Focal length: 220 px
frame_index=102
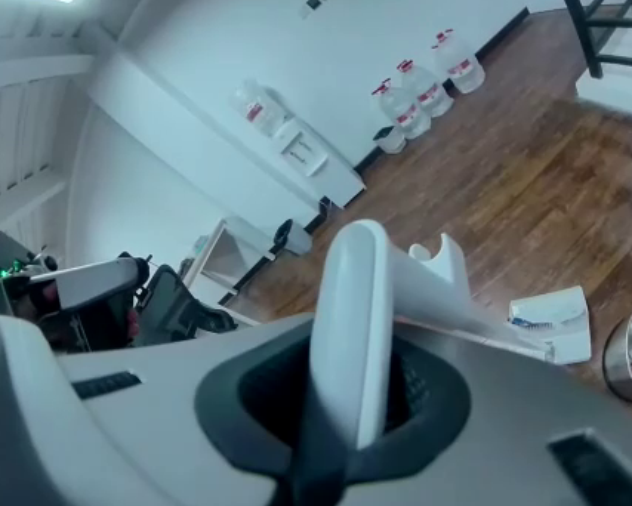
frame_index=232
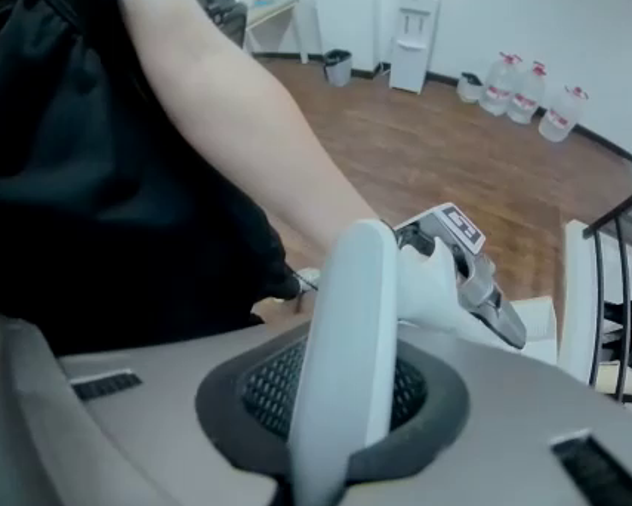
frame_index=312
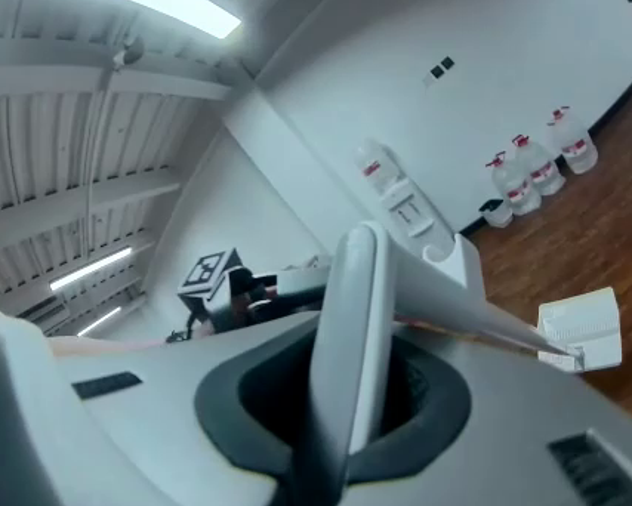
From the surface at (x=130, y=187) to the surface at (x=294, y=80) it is 2.3 meters.
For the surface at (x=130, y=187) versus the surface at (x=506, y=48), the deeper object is the surface at (x=130, y=187).
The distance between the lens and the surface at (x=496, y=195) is 1.5 meters.
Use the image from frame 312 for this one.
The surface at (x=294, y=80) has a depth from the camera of 1.7 meters.
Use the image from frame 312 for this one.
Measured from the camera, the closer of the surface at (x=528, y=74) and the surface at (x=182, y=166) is the surface at (x=528, y=74).
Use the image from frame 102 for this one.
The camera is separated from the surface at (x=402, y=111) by 1.4 meters.
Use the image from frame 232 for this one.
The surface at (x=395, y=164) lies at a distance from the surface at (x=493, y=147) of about 0.8 meters.
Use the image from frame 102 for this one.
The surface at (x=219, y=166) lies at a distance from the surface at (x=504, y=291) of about 2.1 meters.
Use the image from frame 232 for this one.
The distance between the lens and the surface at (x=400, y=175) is 1.3 meters.
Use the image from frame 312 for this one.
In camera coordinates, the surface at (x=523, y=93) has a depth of 1.0 meters.
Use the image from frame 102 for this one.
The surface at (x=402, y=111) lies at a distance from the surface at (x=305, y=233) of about 1.4 meters.
